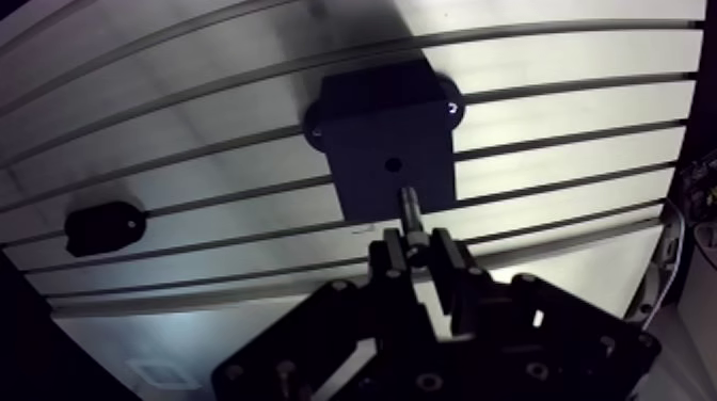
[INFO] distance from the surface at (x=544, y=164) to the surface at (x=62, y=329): 63.7 cm
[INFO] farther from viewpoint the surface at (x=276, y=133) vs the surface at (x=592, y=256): the surface at (x=592, y=256)
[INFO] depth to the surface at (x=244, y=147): 31.3 cm
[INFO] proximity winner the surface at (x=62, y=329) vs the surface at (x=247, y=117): the surface at (x=247, y=117)
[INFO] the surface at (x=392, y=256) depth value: 15.3 cm
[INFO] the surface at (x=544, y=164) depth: 32.3 cm
